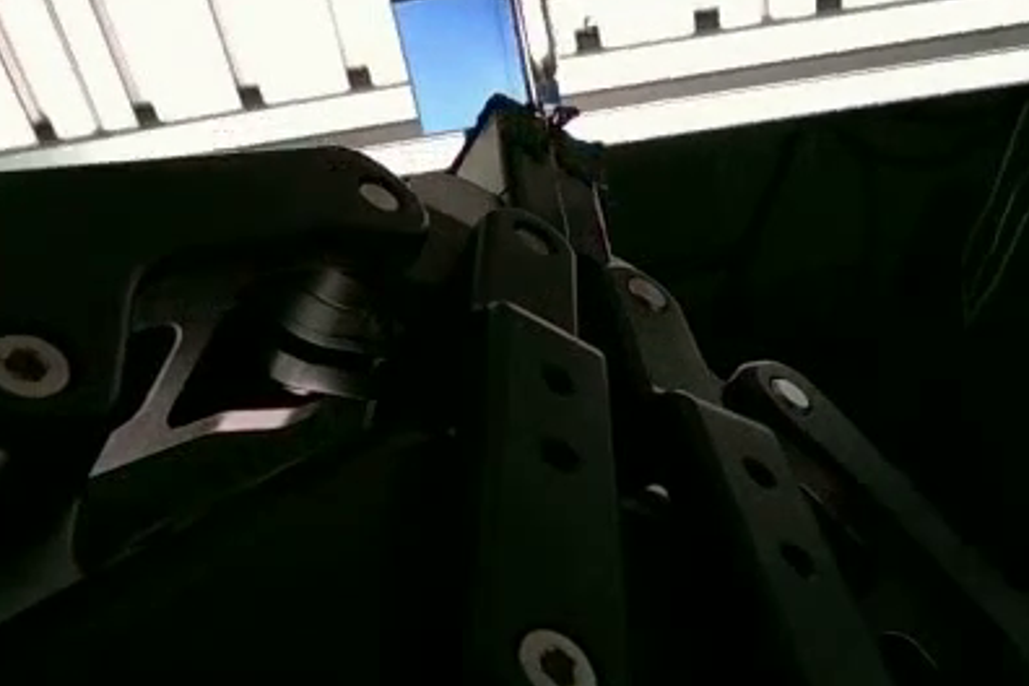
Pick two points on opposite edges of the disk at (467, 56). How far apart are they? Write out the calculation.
True span ≈ 2.0 cm
Edges: (408, 69), (517, 46)
Span in the image = sqrt((517 - 408)^2 + (69 - 46)^2) = 111 px
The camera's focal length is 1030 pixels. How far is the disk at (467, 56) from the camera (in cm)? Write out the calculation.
Depth = focal length * true span / span in the image = 1030 * 2.0 / 111 = 18.6 cm
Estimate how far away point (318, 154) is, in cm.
11.5
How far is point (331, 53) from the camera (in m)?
0.348
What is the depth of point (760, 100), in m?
0.351
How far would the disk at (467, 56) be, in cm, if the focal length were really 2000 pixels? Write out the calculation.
Depth = focal length * true span / span in the image = 2000 * 2.0 / 111 = 36.0 cm
